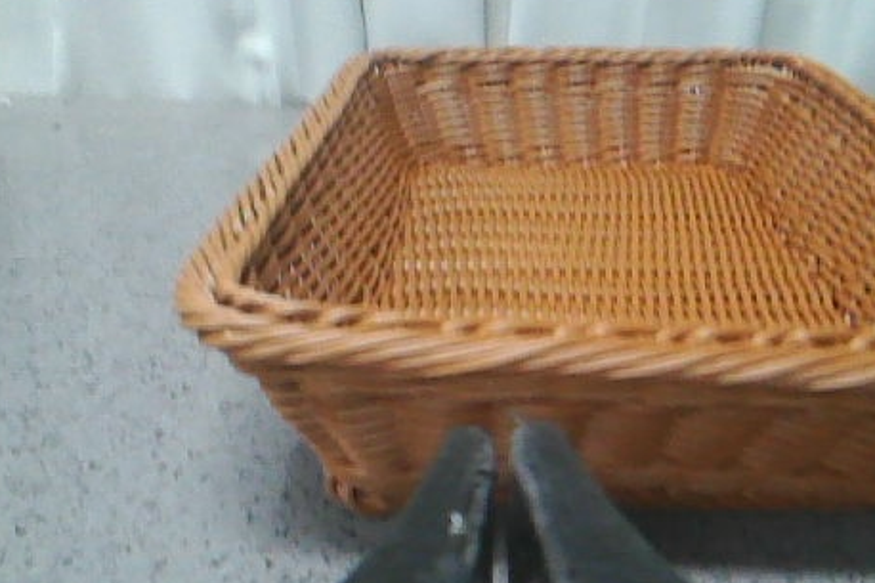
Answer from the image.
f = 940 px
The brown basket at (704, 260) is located eleven inches from the end effector's fingertips.
